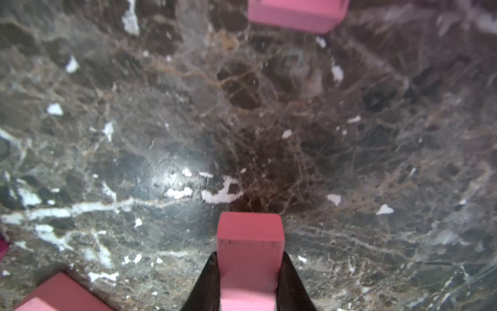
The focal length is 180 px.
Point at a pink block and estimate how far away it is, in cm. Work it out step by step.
Pixel: (251, 235)
Opposite edges: (217, 261), (281, 262)
Span in pixels = sqrt((281 - 217)^2 + (262 - 261)^2) = 64 px
Physical span: about 2.8 cm
Depth = focal length * physical span / span in pixels = 180 * 2.8 / 64 = 7.9 cm
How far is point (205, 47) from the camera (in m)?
0.066
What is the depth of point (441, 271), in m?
0.106
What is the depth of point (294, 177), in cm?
8.4
